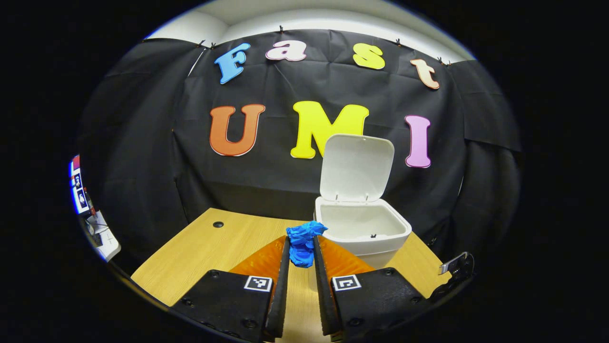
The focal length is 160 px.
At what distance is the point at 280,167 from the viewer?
2.292ft

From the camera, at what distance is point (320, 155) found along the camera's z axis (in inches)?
26.77

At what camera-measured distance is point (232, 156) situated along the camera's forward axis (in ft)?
2.26

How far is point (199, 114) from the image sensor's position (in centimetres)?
63.5

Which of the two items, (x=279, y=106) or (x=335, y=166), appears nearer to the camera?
(x=335, y=166)

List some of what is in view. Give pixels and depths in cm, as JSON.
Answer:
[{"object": "white bin", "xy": [362, 229], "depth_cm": 42.9}, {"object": "blue crumpled paper", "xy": [302, 242], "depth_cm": 13.8}]

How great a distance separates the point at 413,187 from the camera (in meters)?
0.65

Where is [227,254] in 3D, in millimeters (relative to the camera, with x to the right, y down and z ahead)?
(-277, 329, 425)

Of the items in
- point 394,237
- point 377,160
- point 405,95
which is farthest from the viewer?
point 405,95

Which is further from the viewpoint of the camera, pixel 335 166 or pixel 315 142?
pixel 315 142

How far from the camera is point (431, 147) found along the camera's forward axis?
1.967ft

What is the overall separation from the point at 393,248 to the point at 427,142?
2.285ft

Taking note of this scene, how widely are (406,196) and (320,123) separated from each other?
0.61m

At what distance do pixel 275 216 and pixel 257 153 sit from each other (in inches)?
15.09

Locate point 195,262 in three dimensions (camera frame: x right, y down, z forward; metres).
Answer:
(-0.375, 0.347, 0.334)

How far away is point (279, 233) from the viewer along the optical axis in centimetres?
60.6

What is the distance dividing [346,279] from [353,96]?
0.79 metres

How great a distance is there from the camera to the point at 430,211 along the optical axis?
650mm
